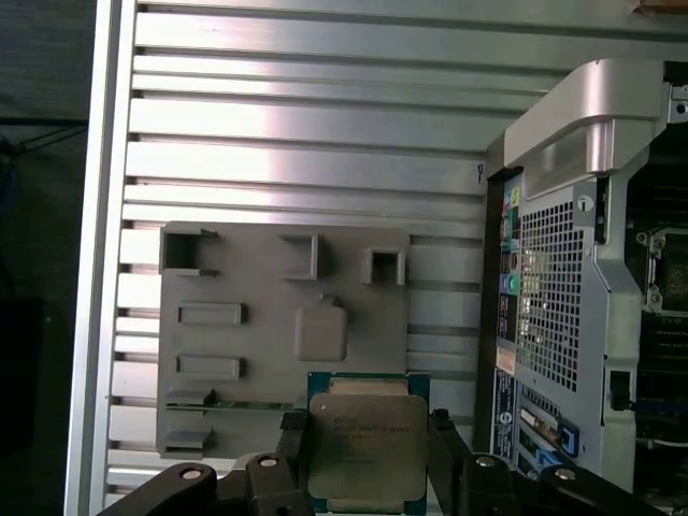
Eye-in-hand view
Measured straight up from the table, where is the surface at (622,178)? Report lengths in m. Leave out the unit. 0.154
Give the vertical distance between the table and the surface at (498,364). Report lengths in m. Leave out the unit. 0.019
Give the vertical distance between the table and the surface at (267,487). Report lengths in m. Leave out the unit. 0.283
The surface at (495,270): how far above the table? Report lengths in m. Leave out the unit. 0.015
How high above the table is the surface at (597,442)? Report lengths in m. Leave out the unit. 0.162
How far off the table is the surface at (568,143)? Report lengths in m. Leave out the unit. 0.124
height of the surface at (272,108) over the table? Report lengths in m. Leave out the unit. 0.000
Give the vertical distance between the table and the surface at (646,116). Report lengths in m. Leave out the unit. 0.170
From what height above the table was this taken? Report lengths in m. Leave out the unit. 0.380
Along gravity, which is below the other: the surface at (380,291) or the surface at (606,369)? surface at (380,291)
